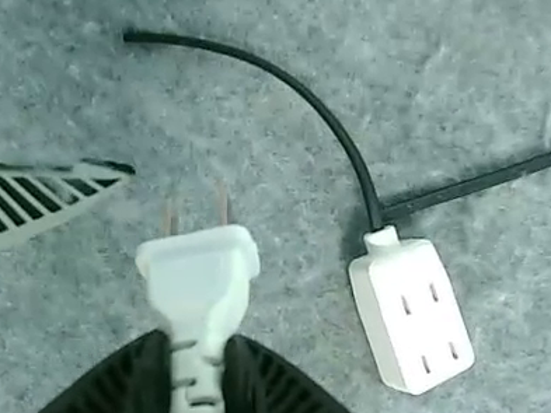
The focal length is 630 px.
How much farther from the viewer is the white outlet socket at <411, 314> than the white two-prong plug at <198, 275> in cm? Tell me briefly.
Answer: 7.4 cm, approximately.
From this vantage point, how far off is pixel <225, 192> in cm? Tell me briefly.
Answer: Looks like 23.3 cm.
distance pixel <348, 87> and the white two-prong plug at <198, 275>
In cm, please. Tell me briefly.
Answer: Close to 12.1 cm.
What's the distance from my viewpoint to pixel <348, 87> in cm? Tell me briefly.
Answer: I'd say 23.5 cm.
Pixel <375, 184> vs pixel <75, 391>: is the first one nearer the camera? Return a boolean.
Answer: false
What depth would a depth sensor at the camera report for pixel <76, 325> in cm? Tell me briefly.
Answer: It's roughly 23.0 cm from the lens.
